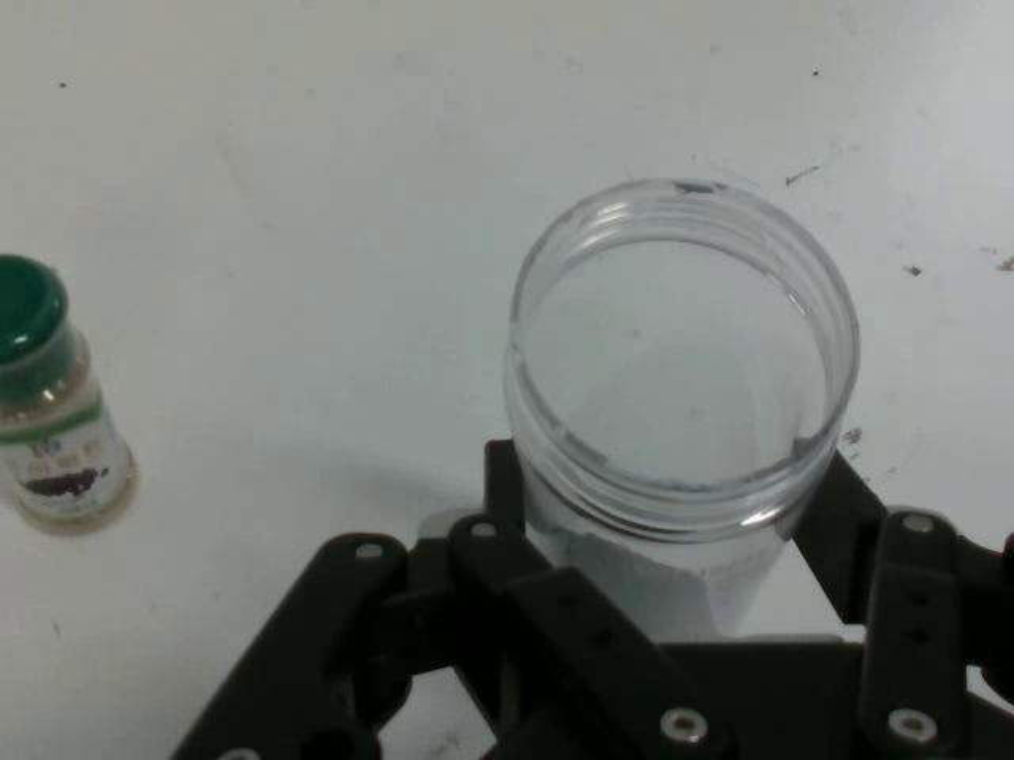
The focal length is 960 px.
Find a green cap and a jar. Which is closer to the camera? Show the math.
Green cap: at (37, 341), depth ≈ 25.5 cm
Jar: at (65, 458), depth ≈ 29.2 cm
Depths: 25.5 < 29.2
Closer: green cap
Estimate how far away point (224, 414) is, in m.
0.355
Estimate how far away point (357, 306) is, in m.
0.386
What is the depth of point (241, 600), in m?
0.317
